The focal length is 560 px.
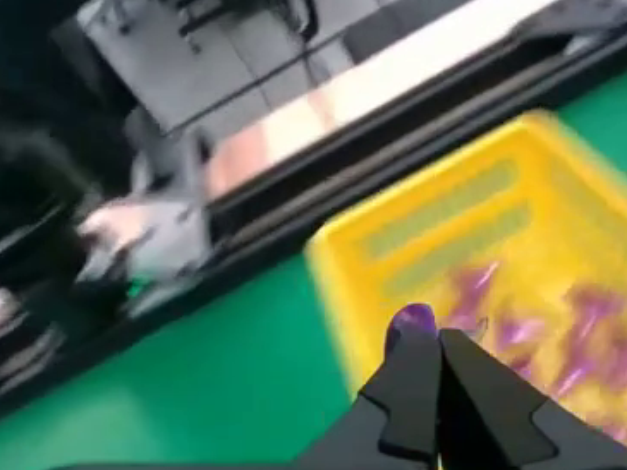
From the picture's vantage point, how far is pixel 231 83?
2233mm

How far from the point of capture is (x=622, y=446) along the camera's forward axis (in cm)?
5.7

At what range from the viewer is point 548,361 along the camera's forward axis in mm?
210

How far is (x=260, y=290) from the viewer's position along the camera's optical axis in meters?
0.33

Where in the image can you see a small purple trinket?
(413, 321)

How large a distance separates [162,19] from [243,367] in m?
3.21

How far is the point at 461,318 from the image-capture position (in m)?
0.24

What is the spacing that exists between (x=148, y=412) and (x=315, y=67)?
1.79m

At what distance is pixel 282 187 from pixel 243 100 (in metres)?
1.81

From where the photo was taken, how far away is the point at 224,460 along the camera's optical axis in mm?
259

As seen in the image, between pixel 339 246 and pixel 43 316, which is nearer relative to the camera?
pixel 339 246

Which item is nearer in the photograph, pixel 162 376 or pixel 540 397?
pixel 540 397

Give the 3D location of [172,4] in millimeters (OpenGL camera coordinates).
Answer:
(-748, 1250, -3186)

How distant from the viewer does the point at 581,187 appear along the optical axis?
209mm

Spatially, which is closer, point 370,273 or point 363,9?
point 370,273

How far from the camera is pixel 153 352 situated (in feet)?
1.09

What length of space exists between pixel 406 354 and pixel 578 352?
14.9 cm

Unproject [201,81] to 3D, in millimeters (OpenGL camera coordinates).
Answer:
(-443, 623, -2371)
